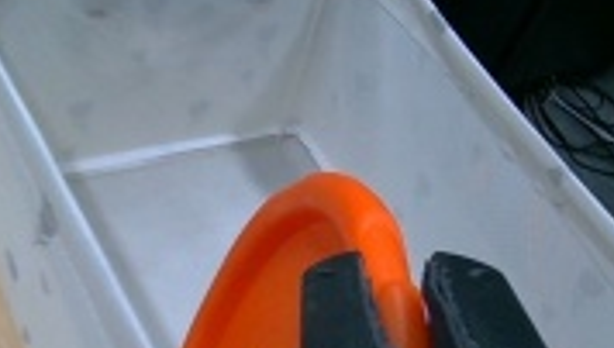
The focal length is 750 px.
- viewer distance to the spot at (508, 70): 1.777 m.
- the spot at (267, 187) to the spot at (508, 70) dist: 1.307 m.
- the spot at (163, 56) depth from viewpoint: 0.523 m.
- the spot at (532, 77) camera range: 1.861 m.
